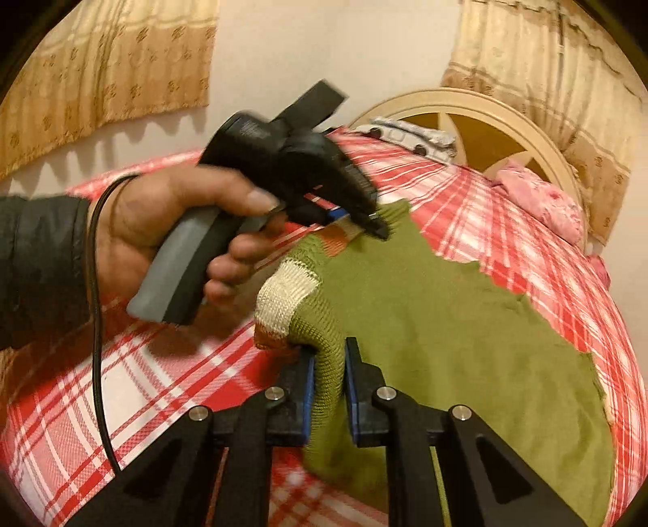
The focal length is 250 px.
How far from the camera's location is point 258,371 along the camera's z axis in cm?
15.5

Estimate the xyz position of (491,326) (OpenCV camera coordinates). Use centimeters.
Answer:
(16.0, 4.5, 19.9)

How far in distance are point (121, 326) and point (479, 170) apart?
5.983ft

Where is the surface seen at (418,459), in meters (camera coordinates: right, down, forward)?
(0.023, 0.045, 0.047)

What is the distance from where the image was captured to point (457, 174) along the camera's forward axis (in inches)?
39.57

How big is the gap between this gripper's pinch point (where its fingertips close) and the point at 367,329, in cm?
4.7

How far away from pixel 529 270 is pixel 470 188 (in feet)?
1.913

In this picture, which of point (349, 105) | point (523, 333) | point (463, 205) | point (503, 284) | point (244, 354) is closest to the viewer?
point (244, 354)

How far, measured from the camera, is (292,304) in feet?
0.348

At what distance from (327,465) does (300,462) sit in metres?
0.016

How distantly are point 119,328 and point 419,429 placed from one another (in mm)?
208

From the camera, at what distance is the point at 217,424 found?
0.064 metres

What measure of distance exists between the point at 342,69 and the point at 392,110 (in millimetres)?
527

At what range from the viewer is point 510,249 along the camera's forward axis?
42.3cm

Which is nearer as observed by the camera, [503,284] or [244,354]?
[244,354]

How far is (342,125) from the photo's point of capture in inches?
66.35

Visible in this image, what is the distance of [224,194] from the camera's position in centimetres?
11.0

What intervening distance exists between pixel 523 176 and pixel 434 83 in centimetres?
89.5

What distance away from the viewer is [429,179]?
70.6 cm

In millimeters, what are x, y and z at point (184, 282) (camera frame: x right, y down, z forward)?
(-76, 2, 121)

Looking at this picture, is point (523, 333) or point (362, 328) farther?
point (523, 333)

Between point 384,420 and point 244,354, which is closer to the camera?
point 384,420

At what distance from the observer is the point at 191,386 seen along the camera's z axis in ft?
0.436

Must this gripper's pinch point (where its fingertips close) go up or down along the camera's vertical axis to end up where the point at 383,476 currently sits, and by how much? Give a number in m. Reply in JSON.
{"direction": "down", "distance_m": 0.067}

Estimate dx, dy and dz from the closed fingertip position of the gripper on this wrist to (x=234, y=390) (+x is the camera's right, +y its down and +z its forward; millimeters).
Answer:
(-58, 34, 11)

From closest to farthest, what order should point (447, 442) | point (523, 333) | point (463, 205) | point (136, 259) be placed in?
point (447, 442) < point (136, 259) < point (523, 333) < point (463, 205)

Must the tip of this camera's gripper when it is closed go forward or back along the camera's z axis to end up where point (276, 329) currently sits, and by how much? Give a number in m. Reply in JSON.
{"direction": "back", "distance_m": 0.026}
